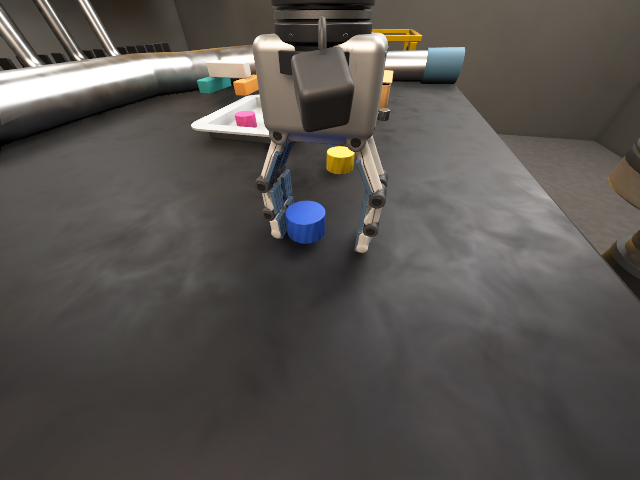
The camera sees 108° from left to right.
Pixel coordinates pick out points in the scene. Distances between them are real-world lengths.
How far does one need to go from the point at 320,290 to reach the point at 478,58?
3.199 metres

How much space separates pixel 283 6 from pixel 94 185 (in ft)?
1.299

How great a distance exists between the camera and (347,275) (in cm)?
22.8

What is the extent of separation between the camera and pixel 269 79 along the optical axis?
15.9 centimetres

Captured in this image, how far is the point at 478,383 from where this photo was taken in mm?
160

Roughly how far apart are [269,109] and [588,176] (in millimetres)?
2923

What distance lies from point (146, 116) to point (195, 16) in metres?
3.131

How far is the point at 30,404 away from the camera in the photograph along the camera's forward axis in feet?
0.500

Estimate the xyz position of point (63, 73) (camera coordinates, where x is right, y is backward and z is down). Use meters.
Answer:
(-0.578, -0.529, -0.375)

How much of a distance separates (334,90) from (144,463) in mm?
217

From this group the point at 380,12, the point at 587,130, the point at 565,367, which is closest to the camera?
the point at 565,367

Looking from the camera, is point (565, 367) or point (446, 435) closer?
point (446, 435)

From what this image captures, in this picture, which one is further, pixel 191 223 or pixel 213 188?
pixel 213 188

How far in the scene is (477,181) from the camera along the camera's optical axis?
0.359 m

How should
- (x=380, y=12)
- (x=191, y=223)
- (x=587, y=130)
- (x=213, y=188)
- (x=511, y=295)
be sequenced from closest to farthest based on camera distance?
(x=511, y=295)
(x=191, y=223)
(x=213, y=188)
(x=380, y=12)
(x=587, y=130)

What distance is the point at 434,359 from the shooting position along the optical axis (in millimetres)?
171

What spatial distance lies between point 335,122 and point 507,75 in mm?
3316

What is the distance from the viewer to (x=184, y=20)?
269.4 cm

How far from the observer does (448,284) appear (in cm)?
21.9

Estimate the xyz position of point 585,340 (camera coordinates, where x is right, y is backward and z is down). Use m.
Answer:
(0.204, -0.180, 0.077)

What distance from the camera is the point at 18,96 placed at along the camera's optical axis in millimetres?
458

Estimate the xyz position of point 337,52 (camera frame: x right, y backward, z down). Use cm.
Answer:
(0.7, -10.0, -8.0)

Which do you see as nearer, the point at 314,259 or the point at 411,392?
the point at 411,392
